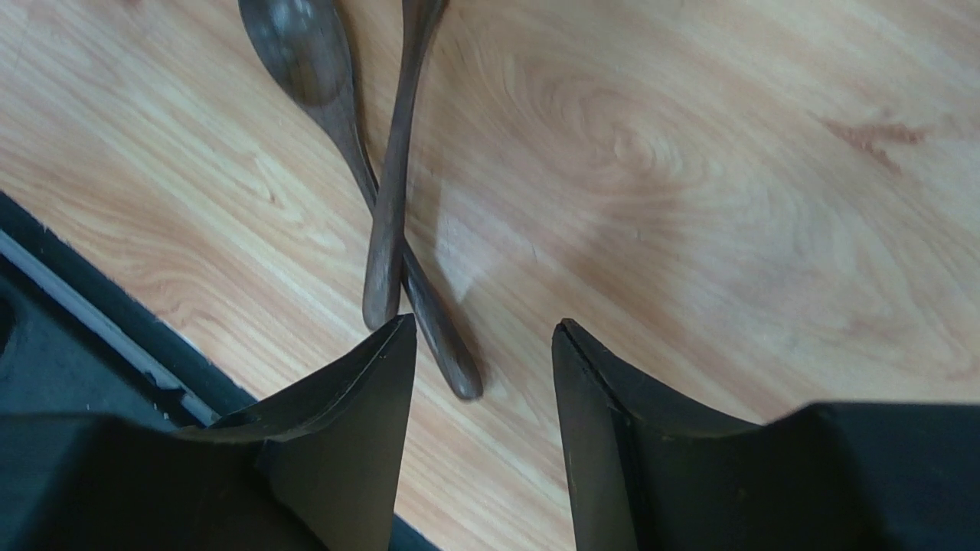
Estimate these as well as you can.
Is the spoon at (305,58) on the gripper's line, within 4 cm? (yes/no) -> no
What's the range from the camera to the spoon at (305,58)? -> approx. 15.7 cm
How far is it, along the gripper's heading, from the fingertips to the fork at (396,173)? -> approx. 4.6 cm
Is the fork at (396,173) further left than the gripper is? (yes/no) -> yes
